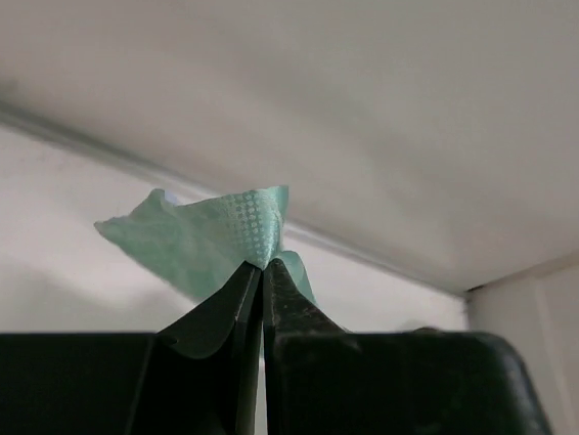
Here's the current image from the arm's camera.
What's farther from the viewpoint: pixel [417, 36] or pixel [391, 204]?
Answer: pixel [391, 204]
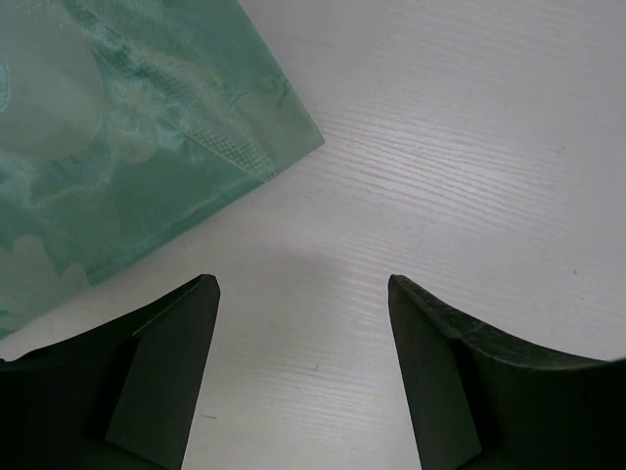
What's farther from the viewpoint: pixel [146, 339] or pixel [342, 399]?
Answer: pixel [342, 399]
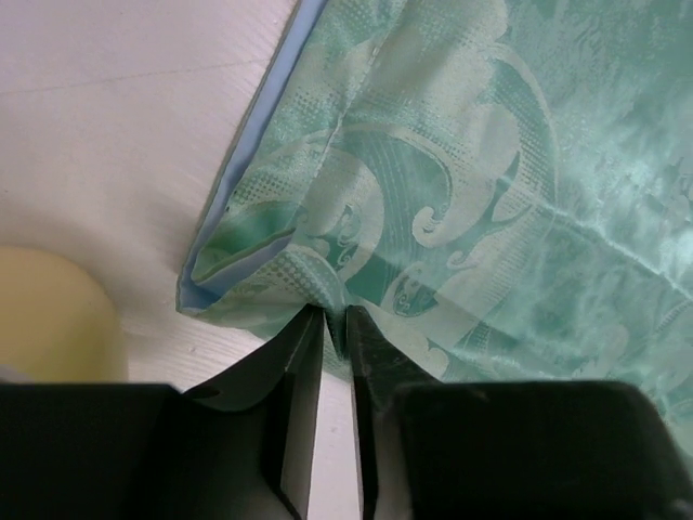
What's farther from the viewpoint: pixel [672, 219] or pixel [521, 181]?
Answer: pixel [672, 219]
